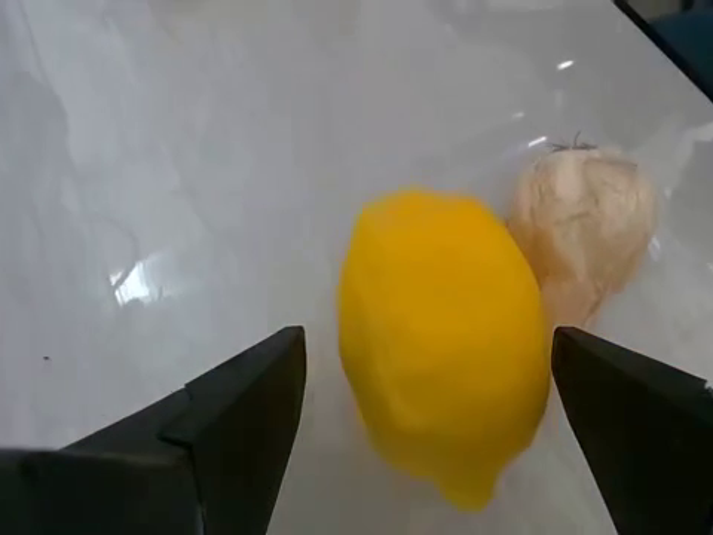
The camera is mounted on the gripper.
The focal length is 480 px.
| fingertips to the pale garlic bulb along approach axis | 0.9cm |
| pre-approach TCP alignment for the yellow oval fruit | 0.0cm right and 1.3cm up |
| in-hand camera vertical offset from the gripper's centerline to the pale garlic bulb | 2.7cm up |
| the pale garlic bulb L-R distance from jaws | 3.4cm right |
